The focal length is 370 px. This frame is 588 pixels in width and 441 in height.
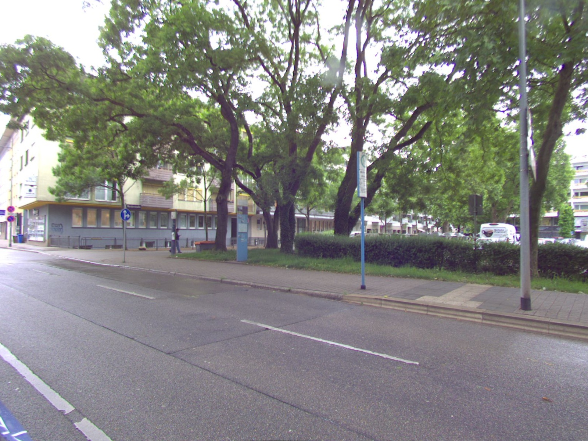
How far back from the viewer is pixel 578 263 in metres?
11.4

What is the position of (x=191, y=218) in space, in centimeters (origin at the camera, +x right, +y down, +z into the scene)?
(-1363, -31, 4837)

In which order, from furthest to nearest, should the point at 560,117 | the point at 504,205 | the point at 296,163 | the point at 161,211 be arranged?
the point at 504,205
the point at 161,211
the point at 296,163
the point at 560,117

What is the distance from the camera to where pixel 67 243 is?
93.2 feet

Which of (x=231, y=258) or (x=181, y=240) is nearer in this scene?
(x=231, y=258)

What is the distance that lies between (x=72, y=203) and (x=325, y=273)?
2834cm

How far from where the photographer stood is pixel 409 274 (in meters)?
11.4

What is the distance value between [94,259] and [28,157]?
2172 centimetres

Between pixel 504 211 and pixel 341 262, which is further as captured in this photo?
pixel 504 211

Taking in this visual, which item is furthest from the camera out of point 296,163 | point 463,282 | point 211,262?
point 296,163

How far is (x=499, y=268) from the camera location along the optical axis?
1256 centimetres

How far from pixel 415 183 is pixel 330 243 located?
709 centimetres

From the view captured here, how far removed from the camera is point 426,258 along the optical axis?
1381cm

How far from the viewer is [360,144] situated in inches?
789

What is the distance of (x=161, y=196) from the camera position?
39424 mm

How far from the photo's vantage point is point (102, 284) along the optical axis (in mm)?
10402

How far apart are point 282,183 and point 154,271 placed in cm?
751

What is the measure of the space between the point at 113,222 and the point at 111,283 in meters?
28.0

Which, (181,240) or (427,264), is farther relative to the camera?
(181,240)

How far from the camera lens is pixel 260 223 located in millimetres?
53278

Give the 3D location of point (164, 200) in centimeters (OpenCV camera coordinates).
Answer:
(-1383, -202, 3847)

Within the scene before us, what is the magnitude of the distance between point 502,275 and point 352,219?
10.3 meters

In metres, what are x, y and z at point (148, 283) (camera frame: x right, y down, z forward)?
(-4.46, 1.87, 11.11)
